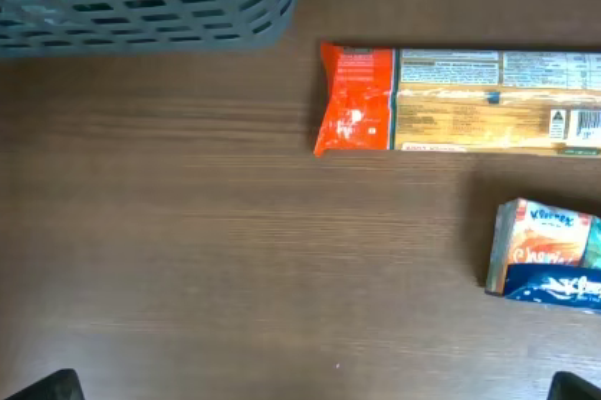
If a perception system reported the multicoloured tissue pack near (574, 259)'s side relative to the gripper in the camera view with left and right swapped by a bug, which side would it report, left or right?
left

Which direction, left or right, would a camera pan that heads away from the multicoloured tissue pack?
left

